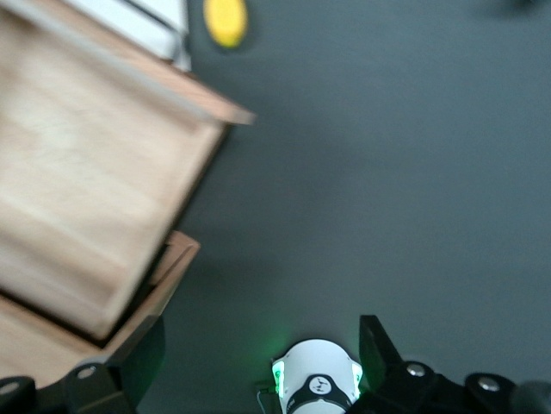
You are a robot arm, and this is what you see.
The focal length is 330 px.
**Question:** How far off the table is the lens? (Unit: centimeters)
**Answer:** 59.0 cm

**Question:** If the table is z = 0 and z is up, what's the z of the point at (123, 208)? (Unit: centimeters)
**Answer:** 27.1 cm

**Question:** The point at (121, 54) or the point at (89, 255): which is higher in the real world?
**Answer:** the point at (121, 54)

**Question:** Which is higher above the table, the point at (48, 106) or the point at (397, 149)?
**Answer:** the point at (48, 106)

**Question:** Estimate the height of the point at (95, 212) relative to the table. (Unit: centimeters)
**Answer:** 27.1 cm

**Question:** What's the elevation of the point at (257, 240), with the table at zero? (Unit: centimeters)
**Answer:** 0.0 cm

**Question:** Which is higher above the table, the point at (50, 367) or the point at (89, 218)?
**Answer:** the point at (50, 367)

